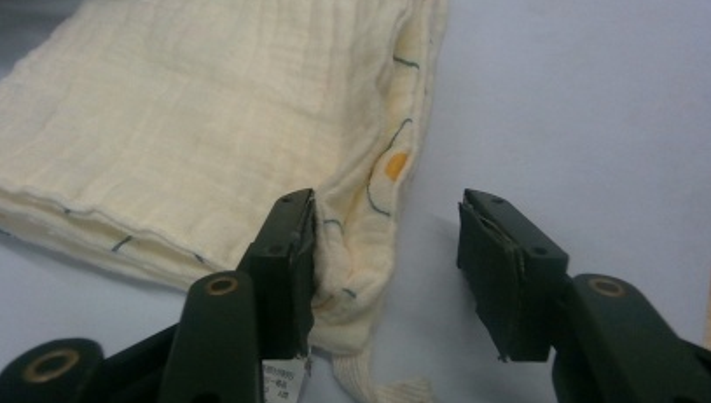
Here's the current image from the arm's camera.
Do you think point (x=467, y=147) or point (x=378, y=334) is closer to the camera?
Answer: point (x=378, y=334)
What's the range from the camera to point (x=537, y=18), in cm?
Answer: approx. 14.9 centimetres
what depth is point (x=226, y=225) at
(in cm)
Answer: approx. 10.5 centimetres
Report the point-to-point distance between point (x=467, y=147) and point (x=378, y=334). (in cm)
Answer: approx. 6.7 centimetres
